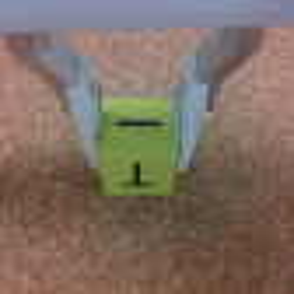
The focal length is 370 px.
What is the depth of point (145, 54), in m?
0.25
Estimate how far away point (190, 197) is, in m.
0.19
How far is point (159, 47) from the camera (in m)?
0.26
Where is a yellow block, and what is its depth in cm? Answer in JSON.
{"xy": [138, 148], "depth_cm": 16.5}
